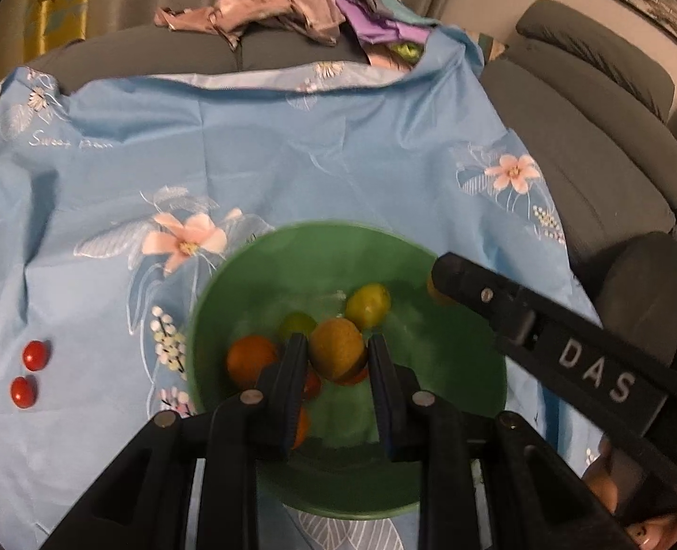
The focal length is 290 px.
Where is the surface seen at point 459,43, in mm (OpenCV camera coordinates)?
(267, -510, 444)

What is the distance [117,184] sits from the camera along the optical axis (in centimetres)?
28.9

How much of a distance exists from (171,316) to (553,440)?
392 millimetres

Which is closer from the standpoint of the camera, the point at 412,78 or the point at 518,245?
the point at 518,245

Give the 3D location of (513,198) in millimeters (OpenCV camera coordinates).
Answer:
(309, -134, 432)

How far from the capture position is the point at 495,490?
0.163 feet

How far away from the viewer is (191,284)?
20.9 centimetres

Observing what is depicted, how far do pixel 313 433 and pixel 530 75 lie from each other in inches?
35.93

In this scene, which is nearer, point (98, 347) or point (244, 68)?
point (98, 347)

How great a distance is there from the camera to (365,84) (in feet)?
1.435

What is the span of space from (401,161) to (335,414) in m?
0.436

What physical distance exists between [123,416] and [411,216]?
1.310 feet

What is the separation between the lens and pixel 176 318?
0.186m

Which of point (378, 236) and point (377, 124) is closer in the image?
point (378, 236)

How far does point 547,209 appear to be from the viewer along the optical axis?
1.282 ft

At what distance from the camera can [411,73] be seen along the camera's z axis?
1.362 ft

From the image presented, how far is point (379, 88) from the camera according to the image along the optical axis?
0.458m
